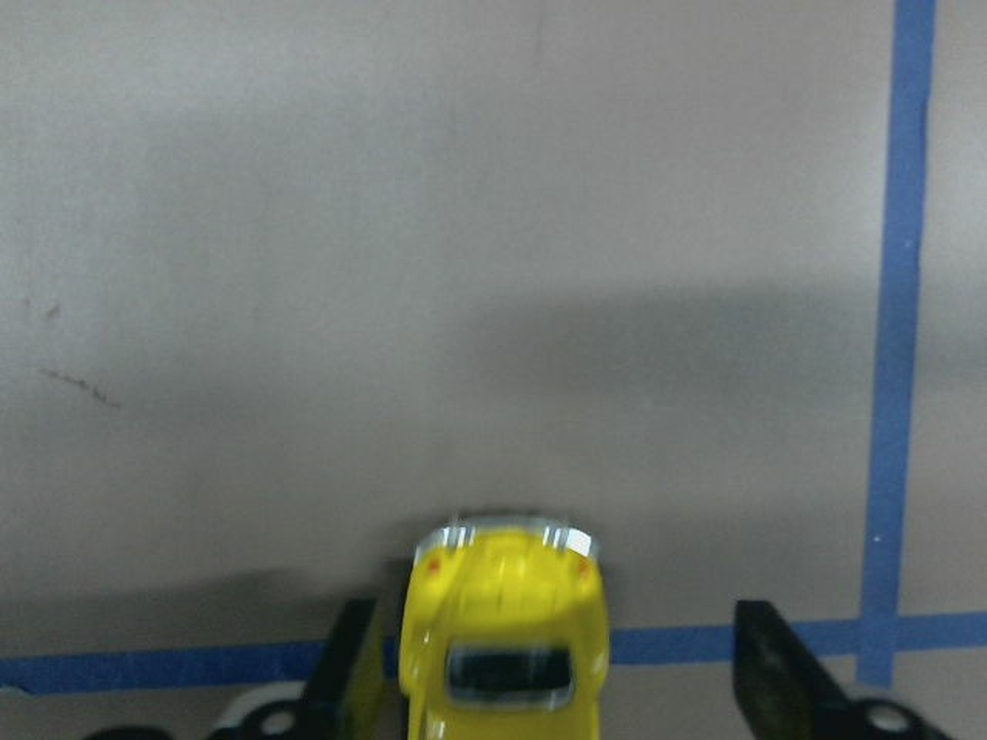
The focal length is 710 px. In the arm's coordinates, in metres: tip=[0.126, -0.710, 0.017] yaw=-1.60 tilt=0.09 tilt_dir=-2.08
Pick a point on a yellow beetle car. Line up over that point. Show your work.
Yellow beetle car: pixel (505, 631)
Going straight down, the gripper lands at: (553, 628)
Offset right in the image ≈ -0.011 m
Offset up in the image ≈ 0.002 m
Image right, in the arm's axes = (cos(yaw), sin(yaw)) = (cos(-1.60), sin(-1.60)) = (-0.029, -1.000)
Image up, in the arm's axes = (-sin(yaw), cos(yaw)) = (1.000, -0.029)
Move = offset right × image right + offset up × image up = -0.011 × (-0.029, -1.000) + 0.002 × (1.000, -0.029) = (0.002, 0.011) m
Target = tip + move = (0.126, -0.710) + (0.002, 0.011) = (0.128, -0.699) m
Distance to move = √(0.002² + 0.011²) = 0.011 m
Lined up already (within 0.02 m)? 0.011 < 0.02, so yes
